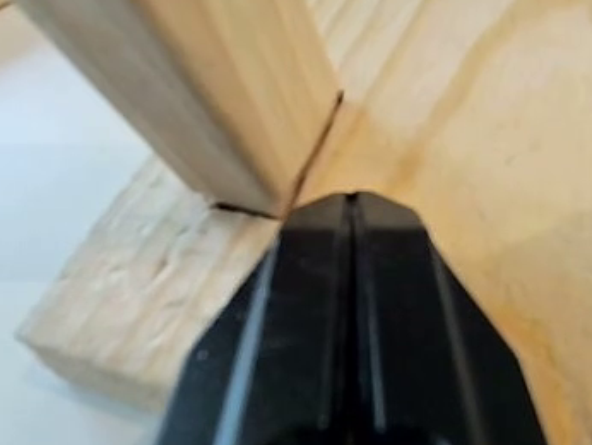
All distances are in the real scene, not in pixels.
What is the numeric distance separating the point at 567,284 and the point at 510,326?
1.4 cm

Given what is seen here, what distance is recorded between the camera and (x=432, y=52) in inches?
4.87

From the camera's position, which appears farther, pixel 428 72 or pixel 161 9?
pixel 428 72

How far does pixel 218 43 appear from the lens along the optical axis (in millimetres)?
78

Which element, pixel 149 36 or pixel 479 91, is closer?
pixel 149 36

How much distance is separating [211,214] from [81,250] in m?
0.025

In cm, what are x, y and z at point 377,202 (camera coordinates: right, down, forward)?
(1.4, -0.3, 8.5)

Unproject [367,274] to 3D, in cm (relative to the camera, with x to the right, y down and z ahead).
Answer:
(1.0, 0.7, 6.9)

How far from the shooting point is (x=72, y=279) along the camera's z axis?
0.099 m

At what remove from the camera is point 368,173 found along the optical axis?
10.7 centimetres

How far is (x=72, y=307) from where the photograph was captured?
9.6 centimetres

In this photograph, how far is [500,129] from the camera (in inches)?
4.31

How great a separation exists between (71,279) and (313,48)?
0.064 meters

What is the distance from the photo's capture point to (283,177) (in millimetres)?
101

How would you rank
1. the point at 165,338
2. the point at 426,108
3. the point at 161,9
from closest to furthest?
the point at 161,9 → the point at 165,338 → the point at 426,108

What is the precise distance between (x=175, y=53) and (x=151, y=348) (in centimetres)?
4.8

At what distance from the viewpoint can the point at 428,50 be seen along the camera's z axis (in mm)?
124

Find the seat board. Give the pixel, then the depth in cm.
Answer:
[534, 48], 12.1 cm
